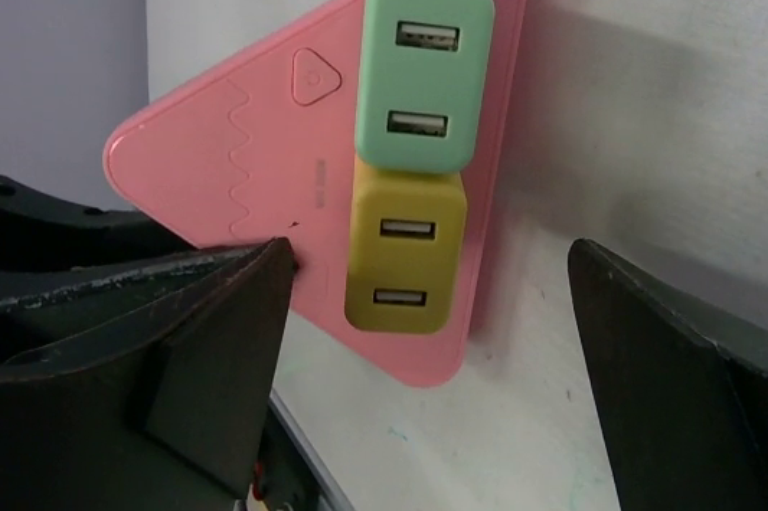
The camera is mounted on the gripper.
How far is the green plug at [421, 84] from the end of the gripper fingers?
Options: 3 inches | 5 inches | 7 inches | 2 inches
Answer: 2 inches
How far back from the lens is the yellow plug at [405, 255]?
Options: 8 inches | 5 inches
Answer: 5 inches
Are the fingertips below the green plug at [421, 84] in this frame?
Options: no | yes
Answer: yes
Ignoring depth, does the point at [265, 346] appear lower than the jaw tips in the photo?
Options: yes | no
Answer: yes
